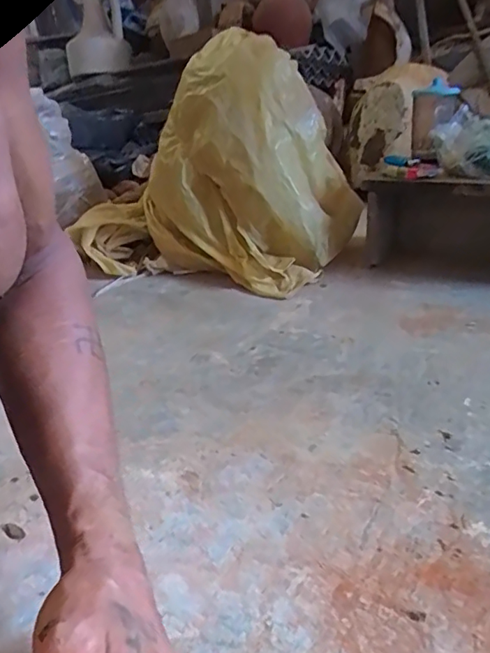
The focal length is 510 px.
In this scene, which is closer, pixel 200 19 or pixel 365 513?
pixel 365 513

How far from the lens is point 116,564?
0.267 meters

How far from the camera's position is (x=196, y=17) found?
185.6 centimetres

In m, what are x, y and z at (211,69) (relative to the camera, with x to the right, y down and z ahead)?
(-0.060, -0.466, 0.928)

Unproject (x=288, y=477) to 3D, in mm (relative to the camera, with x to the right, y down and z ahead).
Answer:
(38, 133, 451)

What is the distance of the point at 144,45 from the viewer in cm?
208.8

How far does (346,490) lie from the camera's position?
1.423 ft

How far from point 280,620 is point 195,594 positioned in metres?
0.063

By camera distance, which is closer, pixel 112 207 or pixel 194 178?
pixel 194 178

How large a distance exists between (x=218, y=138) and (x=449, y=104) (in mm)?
411

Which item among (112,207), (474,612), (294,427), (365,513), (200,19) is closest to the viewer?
(474,612)

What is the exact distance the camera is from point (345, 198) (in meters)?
0.972

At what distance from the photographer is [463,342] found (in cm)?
63.1

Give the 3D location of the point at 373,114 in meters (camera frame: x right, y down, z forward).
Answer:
(0.328, -0.542, 1.305)

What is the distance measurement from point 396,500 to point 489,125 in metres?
0.618

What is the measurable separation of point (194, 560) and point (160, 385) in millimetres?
262

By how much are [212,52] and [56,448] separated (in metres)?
0.870

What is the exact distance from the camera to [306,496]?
1.419 feet

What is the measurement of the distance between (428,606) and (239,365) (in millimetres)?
351

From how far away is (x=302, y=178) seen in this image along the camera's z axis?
86.6 cm

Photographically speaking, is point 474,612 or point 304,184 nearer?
point 474,612

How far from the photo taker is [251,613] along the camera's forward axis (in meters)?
0.340

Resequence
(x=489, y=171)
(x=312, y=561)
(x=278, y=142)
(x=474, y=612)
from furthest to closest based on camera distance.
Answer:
(x=278, y=142) → (x=489, y=171) → (x=312, y=561) → (x=474, y=612)
